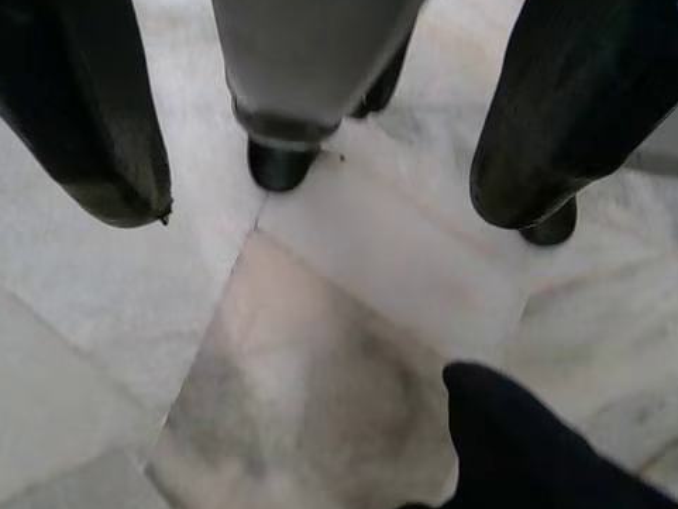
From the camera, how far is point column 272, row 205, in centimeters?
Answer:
Approx. 60.7 cm.
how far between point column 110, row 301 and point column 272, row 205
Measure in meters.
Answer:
Approx. 0.203 m.
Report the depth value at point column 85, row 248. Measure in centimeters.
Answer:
Approx. 59.1 cm.
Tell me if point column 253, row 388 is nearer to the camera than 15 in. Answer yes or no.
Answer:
No.
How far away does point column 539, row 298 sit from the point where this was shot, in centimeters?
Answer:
Approx. 63.1 cm.
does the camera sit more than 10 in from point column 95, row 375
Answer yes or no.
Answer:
Yes.
